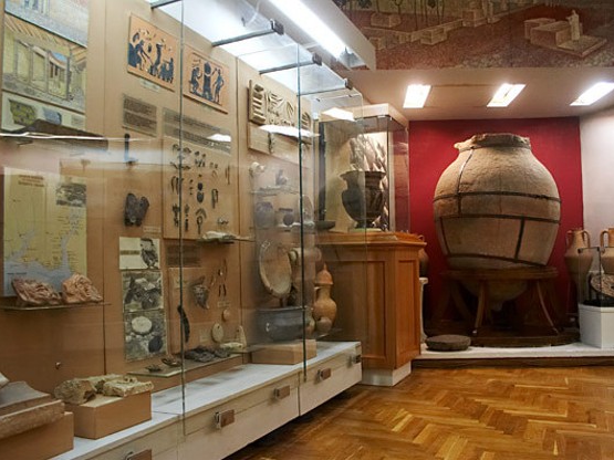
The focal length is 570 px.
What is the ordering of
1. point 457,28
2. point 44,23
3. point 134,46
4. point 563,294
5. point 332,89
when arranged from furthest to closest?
1. point 563,294
2. point 457,28
3. point 332,89
4. point 134,46
5. point 44,23

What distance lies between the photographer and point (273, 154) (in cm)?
319

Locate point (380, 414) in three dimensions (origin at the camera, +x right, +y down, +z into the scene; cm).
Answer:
(40, 100, 308)

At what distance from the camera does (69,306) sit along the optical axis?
1.83 metres

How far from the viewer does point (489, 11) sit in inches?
173

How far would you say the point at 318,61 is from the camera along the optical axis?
10.5 ft

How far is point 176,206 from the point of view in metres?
2.43

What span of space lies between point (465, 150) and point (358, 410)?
9.71 ft

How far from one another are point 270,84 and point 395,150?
2.15 metres

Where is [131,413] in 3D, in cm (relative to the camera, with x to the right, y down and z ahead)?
(-55, 57, 179)

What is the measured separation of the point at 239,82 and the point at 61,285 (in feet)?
5.04

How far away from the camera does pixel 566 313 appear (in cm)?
575

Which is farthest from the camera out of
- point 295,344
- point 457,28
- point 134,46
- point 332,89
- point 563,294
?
point 563,294

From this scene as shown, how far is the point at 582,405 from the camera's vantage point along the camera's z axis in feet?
10.6

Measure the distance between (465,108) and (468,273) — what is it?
1.70m

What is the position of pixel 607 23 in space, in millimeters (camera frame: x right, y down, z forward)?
(2347, -1609, 4393)

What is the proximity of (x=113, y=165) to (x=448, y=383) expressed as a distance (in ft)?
9.02

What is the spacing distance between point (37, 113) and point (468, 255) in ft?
13.1

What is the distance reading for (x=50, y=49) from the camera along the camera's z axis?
189cm

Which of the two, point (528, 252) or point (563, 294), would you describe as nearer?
point (528, 252)

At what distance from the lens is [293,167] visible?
3273 millimetres

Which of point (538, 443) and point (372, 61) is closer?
point (538, 443)
